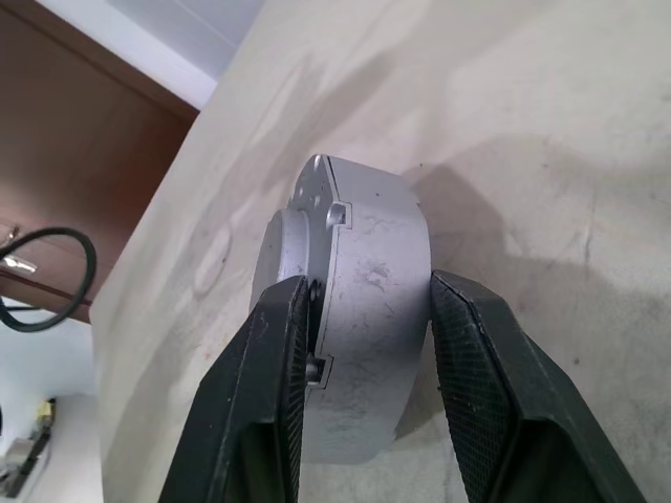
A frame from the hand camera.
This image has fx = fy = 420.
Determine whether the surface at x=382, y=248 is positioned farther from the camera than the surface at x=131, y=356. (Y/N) N
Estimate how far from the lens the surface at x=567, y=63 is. ~13.5 centimetres
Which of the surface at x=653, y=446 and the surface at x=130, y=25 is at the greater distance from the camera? The surface at x=130, y=25
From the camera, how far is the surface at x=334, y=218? ~10.0 centimetres
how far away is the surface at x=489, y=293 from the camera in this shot ~7.8 centimetres
